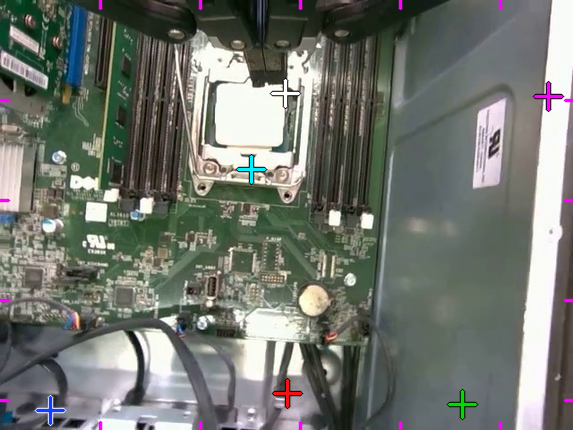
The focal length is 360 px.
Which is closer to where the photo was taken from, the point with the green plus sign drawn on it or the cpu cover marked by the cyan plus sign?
the point with the green plus sign drawn on it
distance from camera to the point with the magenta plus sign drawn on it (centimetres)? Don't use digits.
nine centimetres
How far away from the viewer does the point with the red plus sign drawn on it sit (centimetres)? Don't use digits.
twenty-five centimetres
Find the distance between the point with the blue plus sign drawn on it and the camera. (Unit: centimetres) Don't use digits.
twenty-three centimetres
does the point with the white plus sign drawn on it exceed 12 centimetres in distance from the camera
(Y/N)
Y
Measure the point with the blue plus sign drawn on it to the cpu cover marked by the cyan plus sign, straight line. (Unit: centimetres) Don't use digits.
twenty-one centimetres
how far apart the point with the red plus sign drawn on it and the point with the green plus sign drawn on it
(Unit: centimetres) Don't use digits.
fifteen centimetres
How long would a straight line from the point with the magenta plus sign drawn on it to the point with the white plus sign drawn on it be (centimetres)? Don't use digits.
sixteen centimetres
